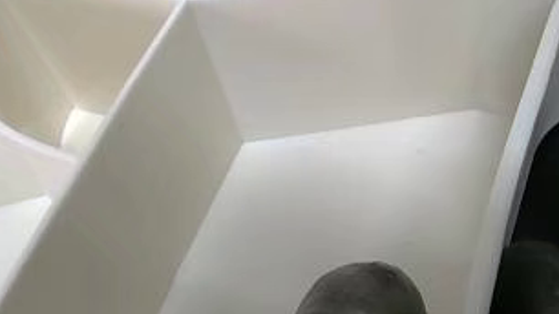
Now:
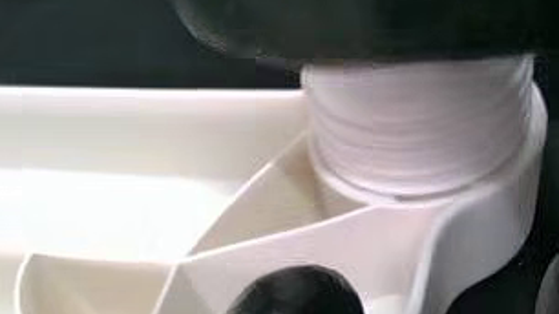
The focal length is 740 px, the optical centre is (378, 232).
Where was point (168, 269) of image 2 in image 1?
[172, 5]
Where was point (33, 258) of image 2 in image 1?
out of view
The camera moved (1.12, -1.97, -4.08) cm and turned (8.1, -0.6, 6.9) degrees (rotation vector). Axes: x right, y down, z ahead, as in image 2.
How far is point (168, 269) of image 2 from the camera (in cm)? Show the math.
Same point in image 1: (172, 5)
Lens distortion: small
With the camera's turn undone = (172, 5) rotated by (-8.1, 0.6, -6.9) degrees = (168, 140)
Parallax in y = 140 - 269 = -129 px
Pixels from centre = 140 - 232 = -92 px
Depth = (focal length * move down - pixels from centre * move ahead) / parallax = (740 * (-1.97) - (-92) * (-4.08)) / (-129) = (-1457.8 - 375.36) / (-129) = -1833.16 / (-129) = 14.2 cm
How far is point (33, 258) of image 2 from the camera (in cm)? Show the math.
Same point in image 1: out of view, so can't triangulate
Depth ~ 15.1 cm
